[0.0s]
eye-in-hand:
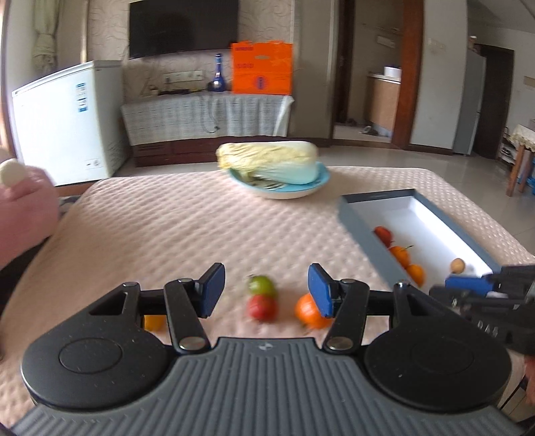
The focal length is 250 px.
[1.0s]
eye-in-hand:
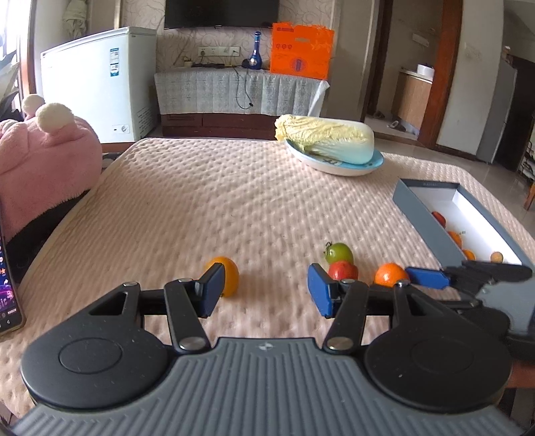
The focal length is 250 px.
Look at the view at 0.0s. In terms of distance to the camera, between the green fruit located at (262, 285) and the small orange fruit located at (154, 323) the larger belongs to the green fruit.
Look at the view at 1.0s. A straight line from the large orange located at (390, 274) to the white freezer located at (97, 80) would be 1847 mm long.
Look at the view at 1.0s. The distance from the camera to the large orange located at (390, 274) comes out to 216 mm.
